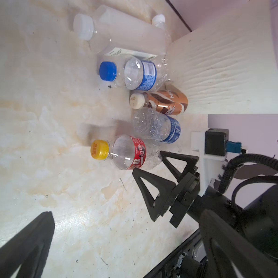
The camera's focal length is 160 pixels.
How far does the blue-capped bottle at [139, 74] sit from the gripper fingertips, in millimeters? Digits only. 253
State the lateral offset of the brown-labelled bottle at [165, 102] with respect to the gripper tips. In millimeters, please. right by 97
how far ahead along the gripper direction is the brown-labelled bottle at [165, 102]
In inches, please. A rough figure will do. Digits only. 11
